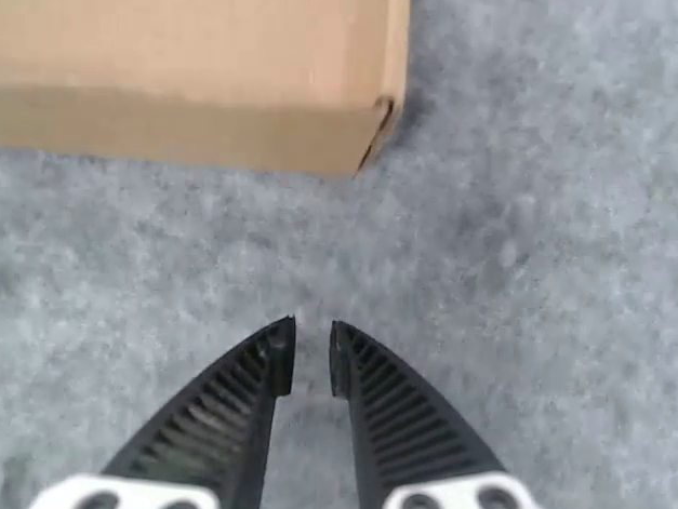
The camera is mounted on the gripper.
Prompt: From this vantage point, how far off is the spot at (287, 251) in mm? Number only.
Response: 147

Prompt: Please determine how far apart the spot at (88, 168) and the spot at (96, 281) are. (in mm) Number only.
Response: 34

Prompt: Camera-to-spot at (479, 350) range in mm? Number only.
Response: 146

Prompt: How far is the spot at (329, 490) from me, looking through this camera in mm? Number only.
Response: 138

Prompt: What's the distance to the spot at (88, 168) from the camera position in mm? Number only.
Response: 148

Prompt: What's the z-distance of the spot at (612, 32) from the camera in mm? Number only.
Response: 165

